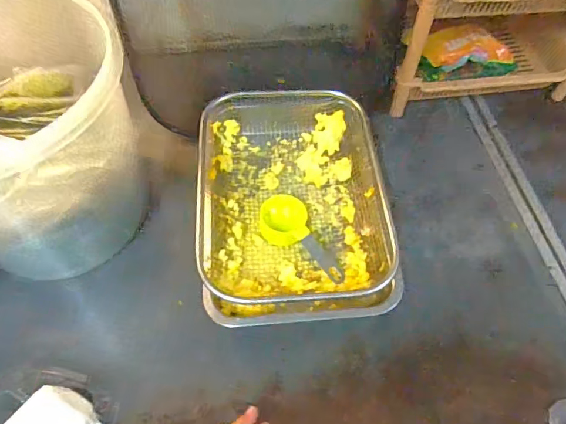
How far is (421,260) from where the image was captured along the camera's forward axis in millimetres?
534

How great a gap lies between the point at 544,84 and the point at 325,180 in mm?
367

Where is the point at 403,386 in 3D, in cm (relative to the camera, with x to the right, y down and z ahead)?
(12.3, 17.6, 46.0)

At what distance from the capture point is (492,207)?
575 mm

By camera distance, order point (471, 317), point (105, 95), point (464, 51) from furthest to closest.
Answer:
point (464, 51) → point (471, 317) → point (105, 95)

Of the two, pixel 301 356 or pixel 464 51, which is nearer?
pixel 301 356

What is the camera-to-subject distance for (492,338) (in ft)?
1.58

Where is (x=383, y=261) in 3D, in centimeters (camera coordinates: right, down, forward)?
(11.2, 5.4, 49.8)

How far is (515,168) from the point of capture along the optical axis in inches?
24.16

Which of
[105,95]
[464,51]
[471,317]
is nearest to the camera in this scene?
[105,95]

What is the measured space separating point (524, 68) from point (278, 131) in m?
0.43

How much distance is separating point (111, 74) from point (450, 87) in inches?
17.78

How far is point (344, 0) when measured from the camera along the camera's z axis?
2.310 feet

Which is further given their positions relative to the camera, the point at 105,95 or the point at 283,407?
the point at 283,407

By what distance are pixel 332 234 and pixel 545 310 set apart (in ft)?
0.82

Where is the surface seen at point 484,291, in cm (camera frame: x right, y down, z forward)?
(23.1, 9.1, 51.4)

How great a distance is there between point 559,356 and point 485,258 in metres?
0.13

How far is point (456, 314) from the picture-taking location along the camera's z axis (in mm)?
499

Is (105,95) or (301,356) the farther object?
(301,356)

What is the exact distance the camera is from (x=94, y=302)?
528 mm

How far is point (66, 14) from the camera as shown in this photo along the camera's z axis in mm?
467

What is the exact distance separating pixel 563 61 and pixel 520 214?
0.977ft

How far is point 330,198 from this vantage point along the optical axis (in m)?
0.58
